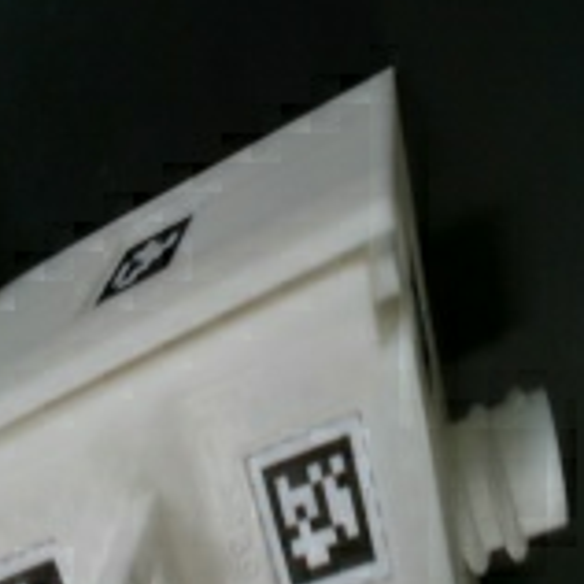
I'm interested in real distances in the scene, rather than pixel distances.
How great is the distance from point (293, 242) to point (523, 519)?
72mm

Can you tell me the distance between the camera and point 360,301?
11.1cm

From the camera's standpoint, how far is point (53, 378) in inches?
5.02

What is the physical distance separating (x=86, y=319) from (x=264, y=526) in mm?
49

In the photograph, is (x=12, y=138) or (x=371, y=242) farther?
(x=12, y=138)

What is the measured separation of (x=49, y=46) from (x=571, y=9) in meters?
0.141

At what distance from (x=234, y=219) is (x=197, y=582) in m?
0.048

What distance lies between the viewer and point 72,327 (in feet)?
0.454

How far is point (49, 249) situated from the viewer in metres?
0.187

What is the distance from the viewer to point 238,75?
0.540ft

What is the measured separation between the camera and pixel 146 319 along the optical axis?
0.122 m

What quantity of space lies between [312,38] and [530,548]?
0.379 ft

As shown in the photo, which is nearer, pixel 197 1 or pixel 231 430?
pixel 231 430

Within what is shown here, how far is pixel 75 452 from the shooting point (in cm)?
13.1

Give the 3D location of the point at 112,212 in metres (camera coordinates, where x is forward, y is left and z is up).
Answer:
(0.181, 0.054, 0.013)

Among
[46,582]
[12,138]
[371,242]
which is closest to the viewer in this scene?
[371,242]

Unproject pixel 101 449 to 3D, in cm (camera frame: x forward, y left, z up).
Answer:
(12.9, 4.2, -1.9)

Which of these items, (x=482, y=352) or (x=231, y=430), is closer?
(x=231, y=430)

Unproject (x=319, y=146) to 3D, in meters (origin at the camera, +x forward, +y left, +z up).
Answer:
(0.141, -0.007, 0.020)

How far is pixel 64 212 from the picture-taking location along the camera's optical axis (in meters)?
0.183

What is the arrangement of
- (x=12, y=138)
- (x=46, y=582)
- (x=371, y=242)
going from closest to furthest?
(x=371, y=242) → (x=46, y=582) → (x=12, y=138)

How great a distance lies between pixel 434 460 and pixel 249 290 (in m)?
0.043

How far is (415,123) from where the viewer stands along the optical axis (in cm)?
16.0
